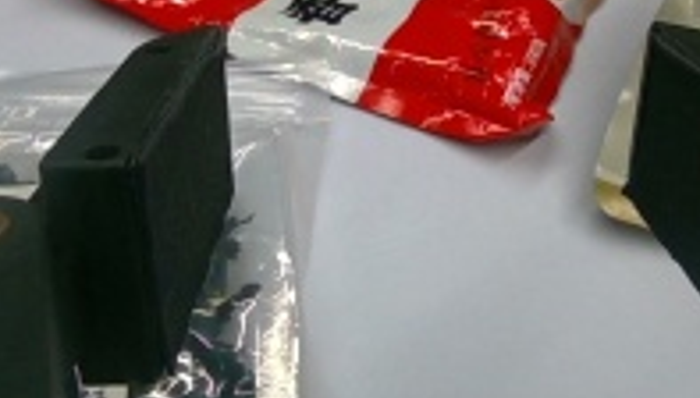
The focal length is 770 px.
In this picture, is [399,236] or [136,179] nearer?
[136,179]

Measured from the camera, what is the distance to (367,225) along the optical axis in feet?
0.761

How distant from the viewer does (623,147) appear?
0.244 meters

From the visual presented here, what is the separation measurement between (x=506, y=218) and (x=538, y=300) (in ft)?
0.098

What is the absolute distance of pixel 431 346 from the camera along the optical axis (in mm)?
204

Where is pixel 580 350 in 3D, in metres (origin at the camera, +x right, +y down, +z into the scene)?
(0.061, 0.039, 0.205)

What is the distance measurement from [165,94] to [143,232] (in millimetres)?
18

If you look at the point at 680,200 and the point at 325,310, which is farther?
the point at 325,310

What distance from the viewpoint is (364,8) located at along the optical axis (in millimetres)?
290

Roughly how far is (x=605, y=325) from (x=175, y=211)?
0.512 ft

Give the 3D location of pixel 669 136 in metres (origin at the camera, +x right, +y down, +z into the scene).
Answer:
(0.042, -0.008, 0.099)

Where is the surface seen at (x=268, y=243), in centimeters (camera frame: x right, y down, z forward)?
(-2.2, 1.2, 21.2)

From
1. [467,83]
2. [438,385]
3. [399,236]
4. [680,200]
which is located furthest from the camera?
[467,83]

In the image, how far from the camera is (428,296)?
0.215 metres

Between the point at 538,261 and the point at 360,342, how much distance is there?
59mm

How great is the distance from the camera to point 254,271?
20.4cm

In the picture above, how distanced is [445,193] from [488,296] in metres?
0.040

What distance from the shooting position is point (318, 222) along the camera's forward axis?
0.232m

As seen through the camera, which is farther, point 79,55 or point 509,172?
point 79,55

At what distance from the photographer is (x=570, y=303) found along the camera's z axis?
21.5 centimetres

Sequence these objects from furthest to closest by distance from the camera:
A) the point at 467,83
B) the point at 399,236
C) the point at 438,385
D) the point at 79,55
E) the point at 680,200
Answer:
the point at 79,55 → the point at 467,83 → the point at 399,236 → the point at 438,385 → the point at 680,200

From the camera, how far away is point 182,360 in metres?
0.179

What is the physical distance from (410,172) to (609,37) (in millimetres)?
116
